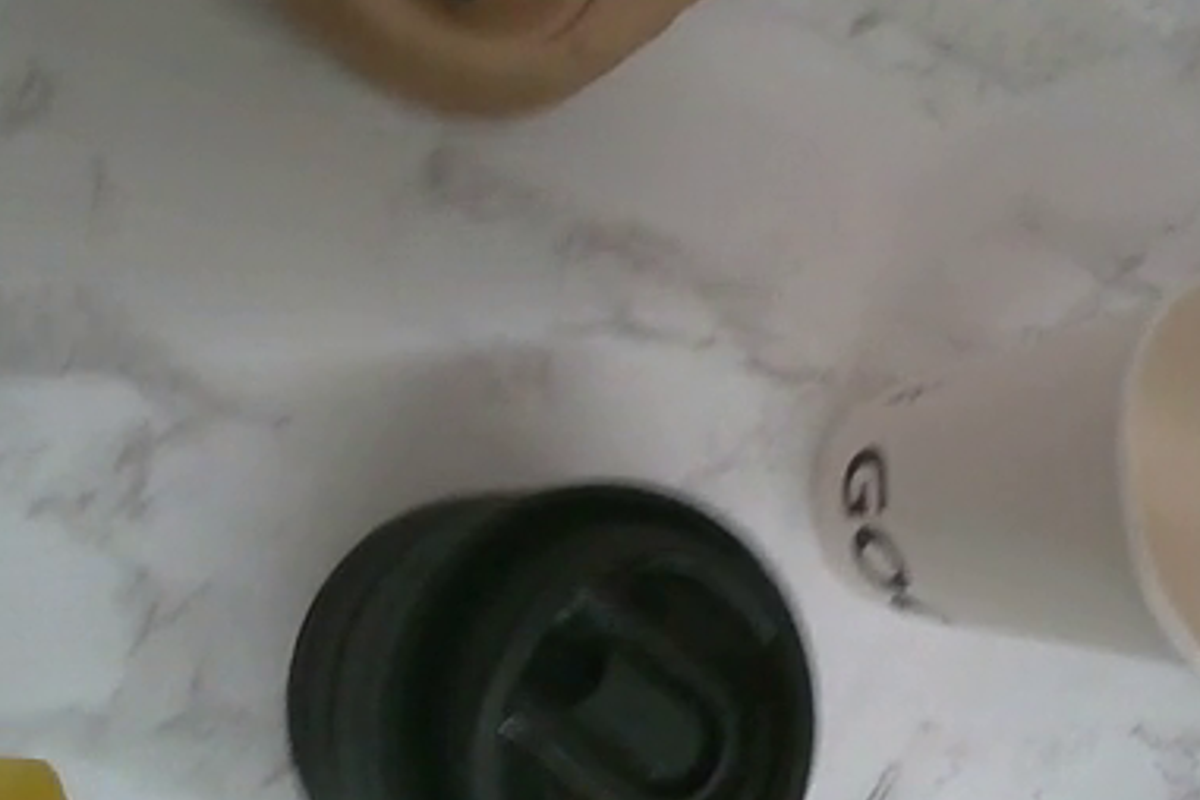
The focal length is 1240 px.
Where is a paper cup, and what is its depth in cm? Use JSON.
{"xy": [1100, 442], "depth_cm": 24.1}
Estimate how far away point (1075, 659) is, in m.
0.388
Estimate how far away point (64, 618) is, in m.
0.232
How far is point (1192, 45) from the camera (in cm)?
45.0
